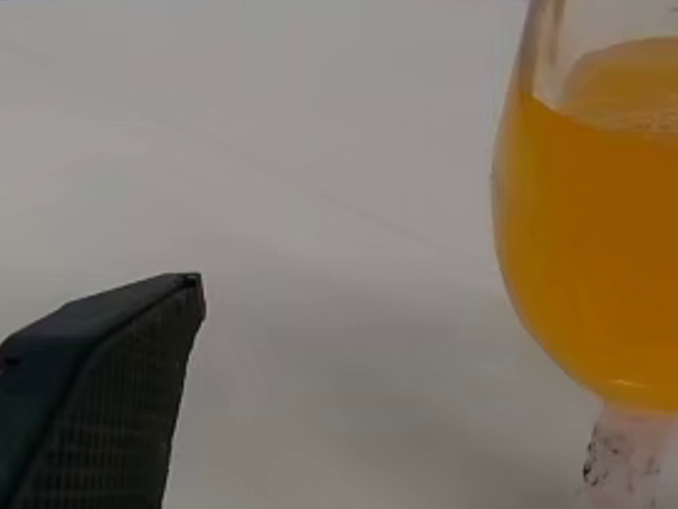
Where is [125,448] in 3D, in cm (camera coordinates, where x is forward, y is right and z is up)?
(8.2, -1.7, -1.6)

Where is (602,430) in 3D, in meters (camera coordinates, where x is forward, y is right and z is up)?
(0.198, 0.054, -0.036)

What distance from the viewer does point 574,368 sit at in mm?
177

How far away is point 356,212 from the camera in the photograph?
17.36 inches

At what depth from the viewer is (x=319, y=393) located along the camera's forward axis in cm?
32.2

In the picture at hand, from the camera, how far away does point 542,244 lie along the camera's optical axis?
167 millimetres

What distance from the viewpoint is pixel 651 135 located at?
14.7cm

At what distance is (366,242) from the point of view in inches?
16.39

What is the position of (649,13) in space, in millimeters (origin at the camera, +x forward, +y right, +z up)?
(144, 47, 37)

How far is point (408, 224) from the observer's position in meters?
0.432

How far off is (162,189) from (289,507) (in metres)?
0.218

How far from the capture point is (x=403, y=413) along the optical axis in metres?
0.313

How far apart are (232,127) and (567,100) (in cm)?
38.4

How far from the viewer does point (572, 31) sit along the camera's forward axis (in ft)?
0.509
